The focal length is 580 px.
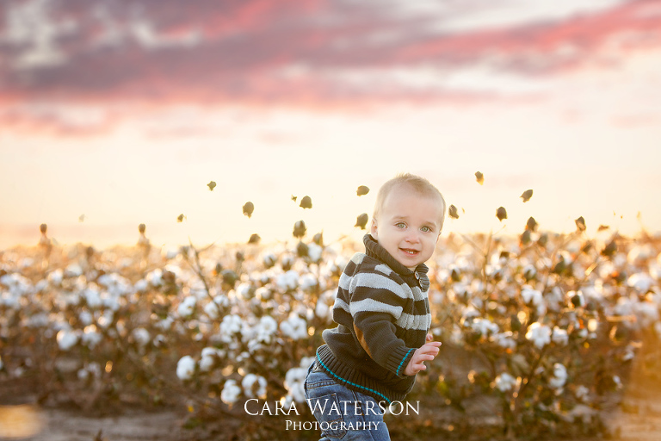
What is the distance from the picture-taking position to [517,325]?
149 inches

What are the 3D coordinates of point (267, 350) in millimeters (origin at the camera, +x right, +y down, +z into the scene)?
(-443, 907, 4043)

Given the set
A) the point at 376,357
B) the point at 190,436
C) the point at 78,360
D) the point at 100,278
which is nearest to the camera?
the point at 376,357

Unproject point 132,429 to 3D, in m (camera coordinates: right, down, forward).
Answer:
(-1.69, 1.77, 4.91)

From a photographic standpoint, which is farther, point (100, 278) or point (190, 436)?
point (100, 278)

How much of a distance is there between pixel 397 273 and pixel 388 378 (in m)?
0.45

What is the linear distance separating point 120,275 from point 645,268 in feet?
19.5

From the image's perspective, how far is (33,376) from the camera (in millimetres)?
6562

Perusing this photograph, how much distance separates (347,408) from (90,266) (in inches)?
154

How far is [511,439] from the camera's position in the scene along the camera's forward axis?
4.09m

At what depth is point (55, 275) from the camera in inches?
234

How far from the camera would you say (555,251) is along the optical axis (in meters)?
3.95

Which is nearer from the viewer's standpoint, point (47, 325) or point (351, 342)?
point (351, 342)

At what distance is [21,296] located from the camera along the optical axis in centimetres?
624

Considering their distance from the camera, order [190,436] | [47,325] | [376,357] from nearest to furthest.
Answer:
[376,357] → [190,436] → [47,325]

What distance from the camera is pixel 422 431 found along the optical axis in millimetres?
4441

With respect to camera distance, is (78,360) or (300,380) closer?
(300,380)

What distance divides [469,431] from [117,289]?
11.2 feet

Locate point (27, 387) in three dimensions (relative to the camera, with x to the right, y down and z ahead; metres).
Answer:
(-3.32, 1.83, 6.34)

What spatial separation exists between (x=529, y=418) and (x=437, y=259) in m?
3.96

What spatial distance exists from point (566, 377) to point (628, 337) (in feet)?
10.8

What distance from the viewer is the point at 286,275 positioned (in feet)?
13.0

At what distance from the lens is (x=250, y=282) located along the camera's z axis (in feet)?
14.6
